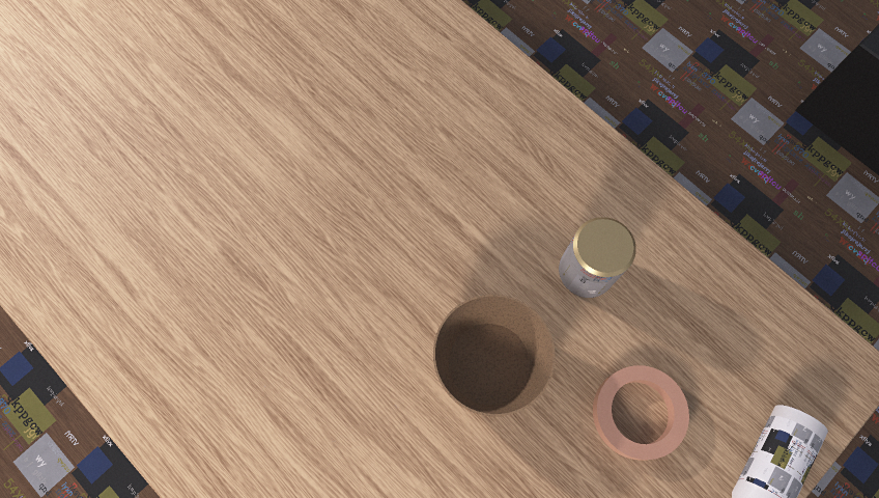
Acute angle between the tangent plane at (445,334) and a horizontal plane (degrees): 79 degrees
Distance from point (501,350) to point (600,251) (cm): 18 cm
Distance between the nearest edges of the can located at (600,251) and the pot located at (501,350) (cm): 7 cm
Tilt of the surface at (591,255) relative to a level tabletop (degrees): 0 degrees
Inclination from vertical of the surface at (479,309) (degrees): 13 degrees
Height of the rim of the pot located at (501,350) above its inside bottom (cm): 8 cm
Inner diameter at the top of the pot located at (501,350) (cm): 14 cm
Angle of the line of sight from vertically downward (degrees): 18 degrees
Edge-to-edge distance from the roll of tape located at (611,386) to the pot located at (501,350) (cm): 8 cm
